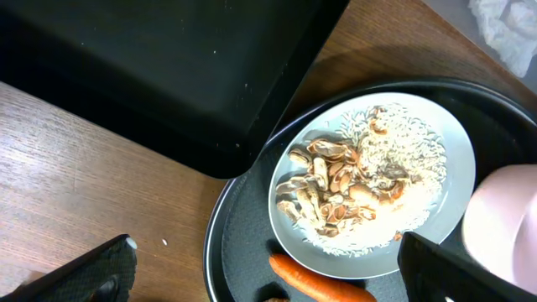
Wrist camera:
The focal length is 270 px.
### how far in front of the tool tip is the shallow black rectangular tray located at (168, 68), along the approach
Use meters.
0.148 meters

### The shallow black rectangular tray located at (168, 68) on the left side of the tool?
yes

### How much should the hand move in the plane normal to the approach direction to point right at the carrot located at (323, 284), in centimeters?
right: 5.4 centimeters, down: 16.6 centimeters

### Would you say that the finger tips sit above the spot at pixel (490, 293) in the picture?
yes

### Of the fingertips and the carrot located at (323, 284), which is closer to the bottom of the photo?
the carrot located at (323, 284)

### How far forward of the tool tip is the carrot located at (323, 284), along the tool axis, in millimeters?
114 millimeters

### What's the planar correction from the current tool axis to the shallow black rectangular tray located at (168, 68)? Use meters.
left: 0.078 meters, up: 0.037 meters

